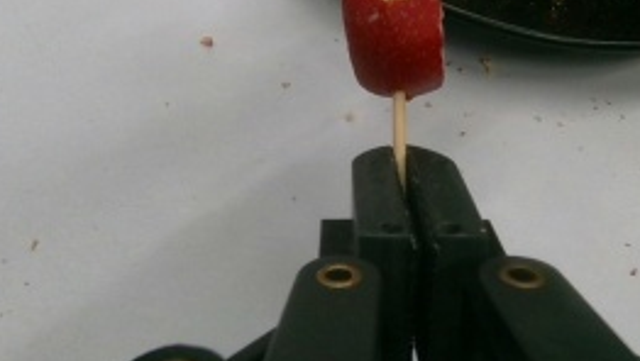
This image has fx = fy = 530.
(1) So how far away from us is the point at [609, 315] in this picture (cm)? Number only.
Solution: 13.6
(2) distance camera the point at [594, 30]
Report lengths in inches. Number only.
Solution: 6.6
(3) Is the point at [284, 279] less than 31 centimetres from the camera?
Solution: Yep.
